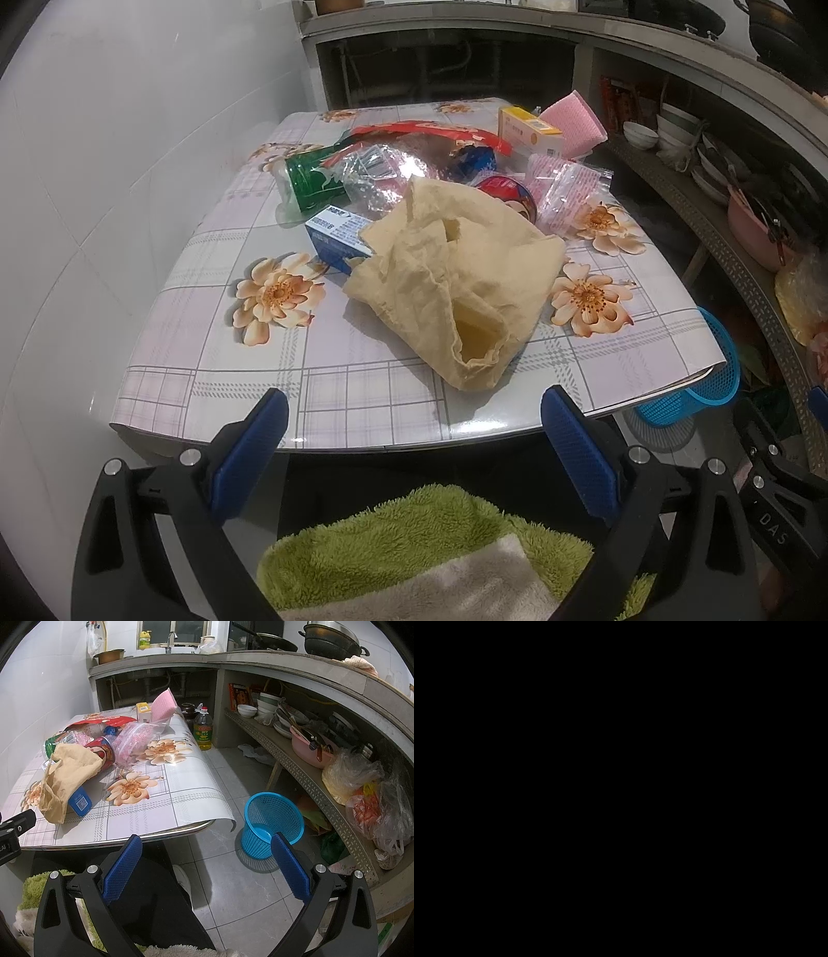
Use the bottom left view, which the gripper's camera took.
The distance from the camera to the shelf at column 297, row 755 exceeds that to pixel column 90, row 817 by 40 cm.
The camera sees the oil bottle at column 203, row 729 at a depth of 114 cm.
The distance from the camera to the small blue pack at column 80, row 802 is 18 cm.
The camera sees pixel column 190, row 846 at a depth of 68 cm.
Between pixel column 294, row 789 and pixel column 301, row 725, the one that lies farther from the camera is pixel column 294, row 789.
